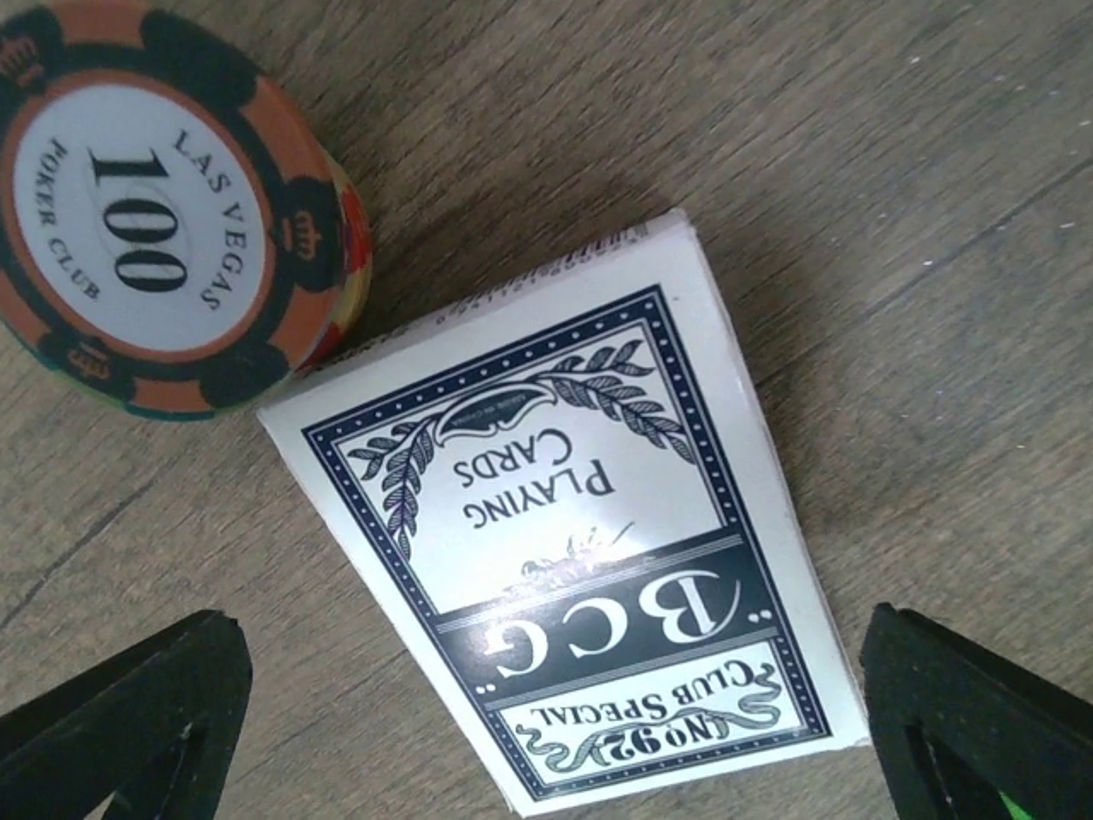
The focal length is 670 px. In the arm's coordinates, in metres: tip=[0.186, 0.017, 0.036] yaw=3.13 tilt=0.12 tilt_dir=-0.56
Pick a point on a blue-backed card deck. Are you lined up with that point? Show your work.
Blue-backed card deck: at (540, 468)
Going straight down, the gripper lands at: (559, 614)
Gap right in the picture ≈ -0.003 m
Gap up in the picture ≈ 0.025 m
Picture right, in the arm's axes = (cos(yaw), sin(yaw)) = (cos(3.13), sin(3.13)) = (-1.000, 0.012)
Picture up, in the arm's axes = (-sin(yaw), cos(yaw)) = (-0.012, -1.000)
Move = gap right × picture right + gap up × picture up = -0.003 × (-1.000, 0.012) + 0.025 × (-0.012, -1.000) = (0.003, -0.025) m
New position = tip + move = (0.186, 0.017) + (0.003, -0.025) = (0.189, -0.008) m
Length of the move = √(0.003² + (-0.025)²) = 0.025 m
Lined up (within 0.02 m)? 0.025 ≥ 0.02, so no
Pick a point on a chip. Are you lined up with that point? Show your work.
Chip: at (176, 226)
Going straight down, the gripper lands at: (559, 614)
Gap right in the picture ≈ -0.037 m
Gap up in the picture ≈ 0.061 m
Picture right, in the arm's axes = (cos(yaw), sin(yaw)) = (cos(3.13), sin(3.13)) = (-1.000, 0.012)
Picture up, in the arm's axes = (-sin(yaw), cos(yaw)) = (-0.012, -1.000)
Move = gap right × picture right + gap up × picture up = -0.037 × (-1.000, 0.012) + 0.061 × (-0.012, -1.000) = (0.036, -0.061) m
New position = tip + move = (0.186, 0.017) + (0.036, -0.061) = (0.222, -0.044) m
Length of the move = √(0.036² + (-0.061)²) = 0.071 m
Lined up (within 0.02 m)? 0.071 ≥ 0.02, so no
